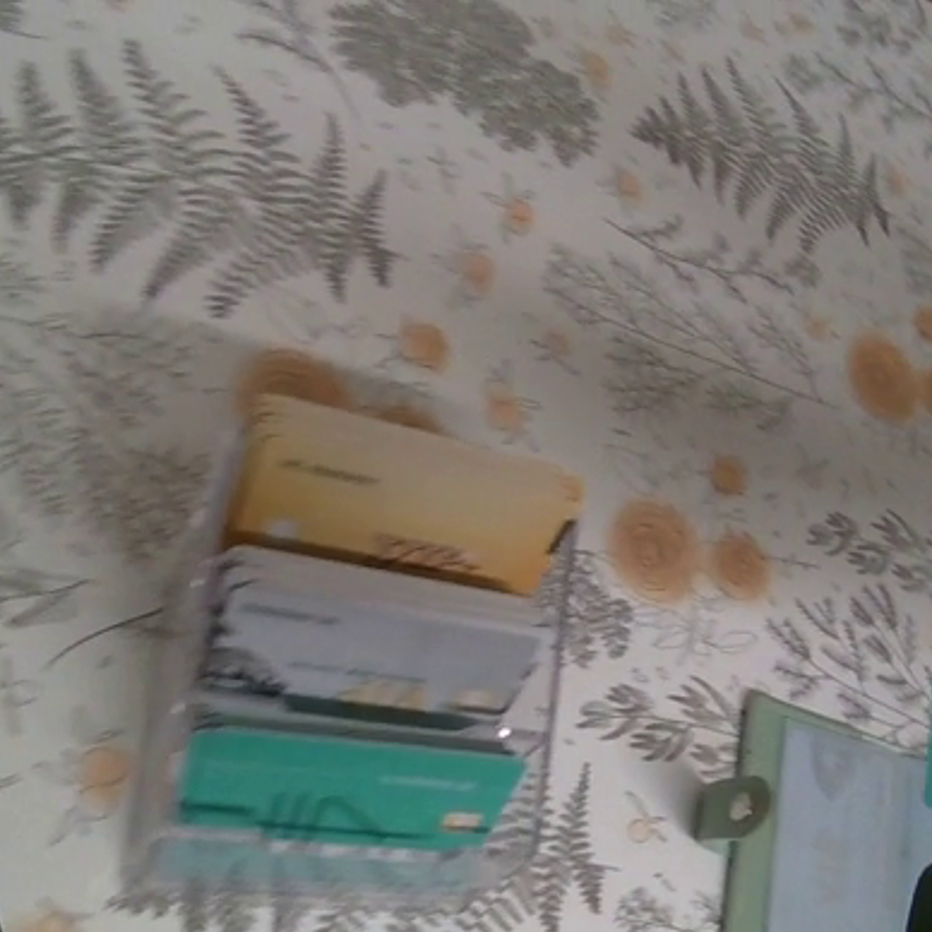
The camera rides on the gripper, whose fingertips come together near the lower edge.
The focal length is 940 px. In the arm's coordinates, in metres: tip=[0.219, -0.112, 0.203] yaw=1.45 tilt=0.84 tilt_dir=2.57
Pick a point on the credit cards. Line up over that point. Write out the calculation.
Credit cards: at (375, 678)
Going straight down, the gripper lands at: (162, 874)
Error right in the image ≈ 0.048 m
Error up in the image ≈ 0.050 m
Image right, in the arm's axes = (cos(yaw), sin(yaw)) = (cos(1.45), sin(1.45)) = (0.121, 0.993)
Image up, in the arm's axes = (-sin(yaw), cos(yaw)) = (-0.993, 0.121)
Move = error right · image right + error up · image up = 0.048 · (0.121, 0.993) + 0.050 · (-0.993, 0.121) = (-0.044, 0.054) m
Target = tip + move = (0.219, -0.112) + (-0.044, 0.054) = (0.175, -0.058) m
Length of the move = √((-0.044)² + 0.054²) = 0.070 m
Already lined up (within 0.02 m)? 0.070 ≥ 0.02, so no
